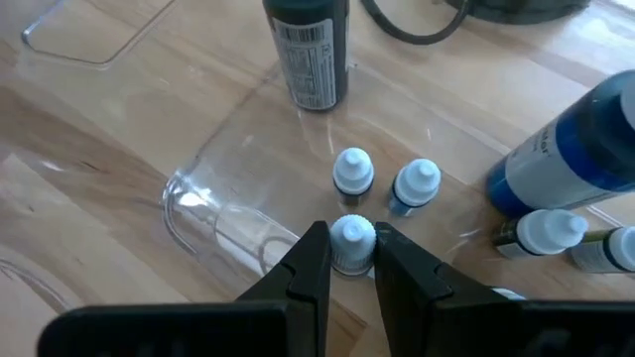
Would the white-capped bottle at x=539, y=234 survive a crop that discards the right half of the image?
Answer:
No
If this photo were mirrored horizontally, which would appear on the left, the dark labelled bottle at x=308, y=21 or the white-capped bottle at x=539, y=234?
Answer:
The white-capped bottle
